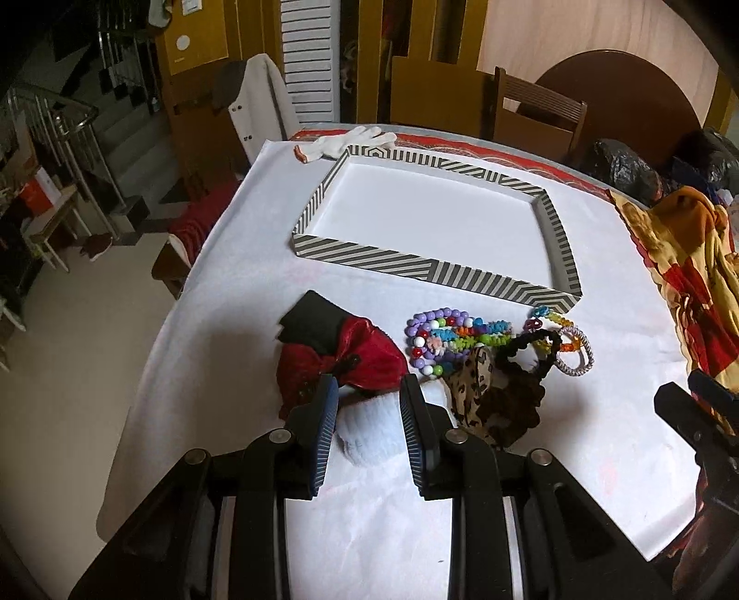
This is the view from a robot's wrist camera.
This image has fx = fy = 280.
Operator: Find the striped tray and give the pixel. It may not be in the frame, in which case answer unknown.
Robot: x=415, y=265
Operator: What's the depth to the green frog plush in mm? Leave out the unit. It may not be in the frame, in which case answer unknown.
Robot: unknown
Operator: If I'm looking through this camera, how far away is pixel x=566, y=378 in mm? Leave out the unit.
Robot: 241
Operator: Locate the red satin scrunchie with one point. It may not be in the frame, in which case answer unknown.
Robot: x=342, y=357
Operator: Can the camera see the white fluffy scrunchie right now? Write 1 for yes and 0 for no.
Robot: 1
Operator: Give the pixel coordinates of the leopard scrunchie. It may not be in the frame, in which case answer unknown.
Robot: x=475, y=383
